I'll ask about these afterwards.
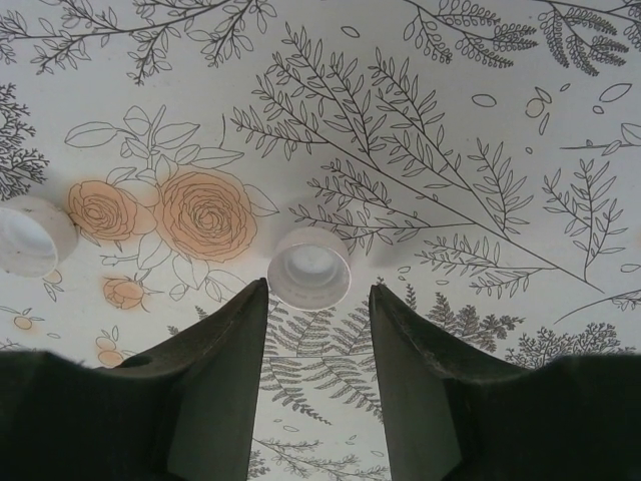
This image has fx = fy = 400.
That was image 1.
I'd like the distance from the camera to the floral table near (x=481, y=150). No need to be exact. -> 5 in
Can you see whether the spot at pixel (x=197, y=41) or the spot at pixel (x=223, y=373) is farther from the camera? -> the spot at pixel (x=197, y=41)
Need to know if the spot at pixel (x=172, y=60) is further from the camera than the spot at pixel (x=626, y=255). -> no
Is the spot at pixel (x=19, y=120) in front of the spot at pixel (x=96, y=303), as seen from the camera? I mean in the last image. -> yes
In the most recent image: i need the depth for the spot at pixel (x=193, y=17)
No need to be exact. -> 5 in
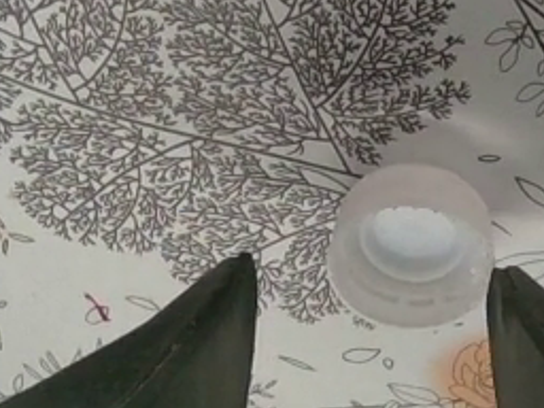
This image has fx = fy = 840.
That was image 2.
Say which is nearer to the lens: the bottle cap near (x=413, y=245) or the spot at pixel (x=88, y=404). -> the spot at pixel (x=88, y=404)
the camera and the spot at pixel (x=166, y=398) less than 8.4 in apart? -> yes
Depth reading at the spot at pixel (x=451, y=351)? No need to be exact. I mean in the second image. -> 7 in
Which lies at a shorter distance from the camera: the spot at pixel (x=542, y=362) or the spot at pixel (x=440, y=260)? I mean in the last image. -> the spot at pixel (x=542, y=362)
